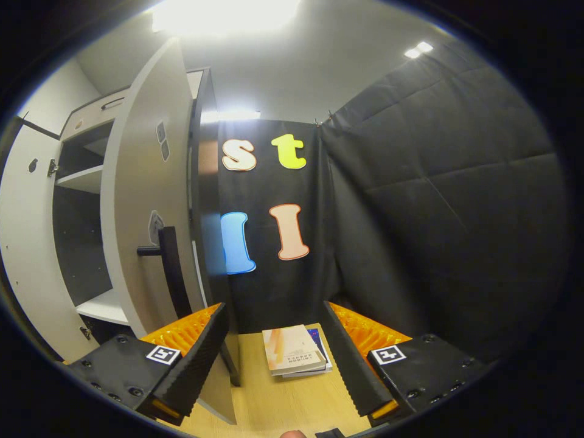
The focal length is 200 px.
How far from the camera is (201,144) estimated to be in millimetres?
376

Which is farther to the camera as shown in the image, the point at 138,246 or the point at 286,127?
the point at 286,127

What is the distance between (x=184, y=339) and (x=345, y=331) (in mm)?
98

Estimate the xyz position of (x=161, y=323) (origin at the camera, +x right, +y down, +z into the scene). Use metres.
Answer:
(-0.131, 0.123, 0.137)

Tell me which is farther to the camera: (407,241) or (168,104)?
(407,241)

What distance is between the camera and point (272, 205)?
39.04 inches

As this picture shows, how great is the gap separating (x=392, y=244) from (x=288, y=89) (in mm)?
2039

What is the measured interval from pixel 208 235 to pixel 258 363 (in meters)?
0.596

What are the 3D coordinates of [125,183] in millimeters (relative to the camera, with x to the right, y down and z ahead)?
(-140, -36, 116)

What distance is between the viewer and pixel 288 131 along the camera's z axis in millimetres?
1165

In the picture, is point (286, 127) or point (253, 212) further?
point (286, 127)

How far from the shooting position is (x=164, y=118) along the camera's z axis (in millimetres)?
196

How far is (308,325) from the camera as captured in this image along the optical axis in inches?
34.45

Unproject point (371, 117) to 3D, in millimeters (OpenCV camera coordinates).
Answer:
(392, -541, 747)

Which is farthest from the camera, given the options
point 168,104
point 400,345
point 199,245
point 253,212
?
point 253,212

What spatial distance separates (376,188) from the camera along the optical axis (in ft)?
2.667

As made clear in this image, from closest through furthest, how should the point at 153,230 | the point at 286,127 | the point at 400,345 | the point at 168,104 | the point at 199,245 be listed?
the point at 400,345, the point at 153,230, the point at 168,104, the point at 199,245, the point at 286,127

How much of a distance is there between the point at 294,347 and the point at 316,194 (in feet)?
2.943

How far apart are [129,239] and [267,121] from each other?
4.140 ft

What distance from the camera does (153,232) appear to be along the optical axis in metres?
0.173

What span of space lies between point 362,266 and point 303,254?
0.320m

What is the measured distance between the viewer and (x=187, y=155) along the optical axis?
1.117ft

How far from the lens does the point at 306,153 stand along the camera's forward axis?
3.827 feet
